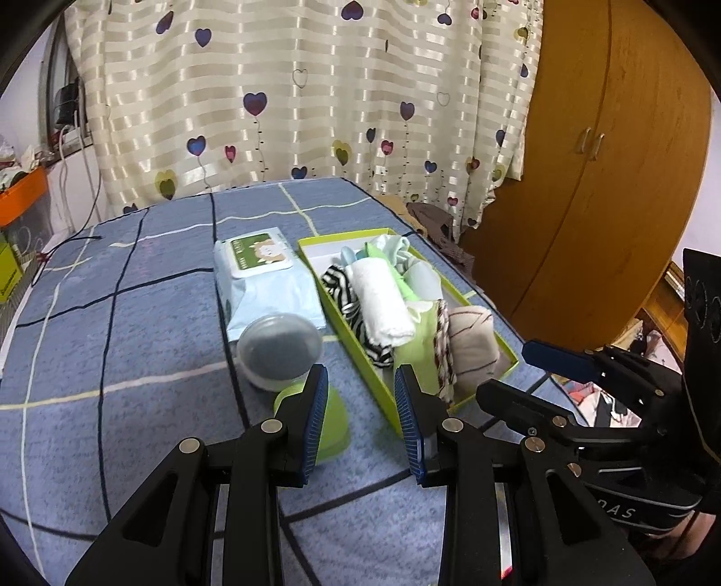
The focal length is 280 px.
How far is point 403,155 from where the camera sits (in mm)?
821

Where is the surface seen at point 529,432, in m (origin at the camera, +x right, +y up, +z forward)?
(0.076, -0.058, 0.096)

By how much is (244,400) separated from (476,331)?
220mm

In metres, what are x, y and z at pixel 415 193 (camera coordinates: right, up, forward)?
(0.209, 0.401, 0.953)

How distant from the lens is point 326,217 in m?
0.495

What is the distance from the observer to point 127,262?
13.07 inches

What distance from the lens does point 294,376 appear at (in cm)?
19.1

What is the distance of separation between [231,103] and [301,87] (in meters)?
0.170

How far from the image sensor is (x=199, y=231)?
41.7cm

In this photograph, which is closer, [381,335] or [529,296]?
[381,335]

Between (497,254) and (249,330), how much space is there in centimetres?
106.3

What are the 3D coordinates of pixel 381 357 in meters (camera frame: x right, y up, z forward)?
(0.022, -0.053, 0.262)

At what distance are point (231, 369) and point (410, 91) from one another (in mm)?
864

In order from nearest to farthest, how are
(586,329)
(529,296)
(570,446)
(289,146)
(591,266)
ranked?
1. (570,446)
2. (289,146)
3. (591,266)
4. (586,329)
5. (529,296)

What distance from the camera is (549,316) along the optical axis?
34.20 inches

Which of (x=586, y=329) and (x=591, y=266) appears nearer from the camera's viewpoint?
(x=591, y=266)

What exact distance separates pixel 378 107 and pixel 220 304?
0.667 meters

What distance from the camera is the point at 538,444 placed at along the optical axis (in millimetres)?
62

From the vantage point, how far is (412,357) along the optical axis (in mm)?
242

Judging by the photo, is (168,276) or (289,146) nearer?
(168,276)

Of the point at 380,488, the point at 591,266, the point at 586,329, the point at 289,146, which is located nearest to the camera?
the point at 380,488

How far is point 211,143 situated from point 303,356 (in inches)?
22.47

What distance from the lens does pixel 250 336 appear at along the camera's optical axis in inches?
8.29
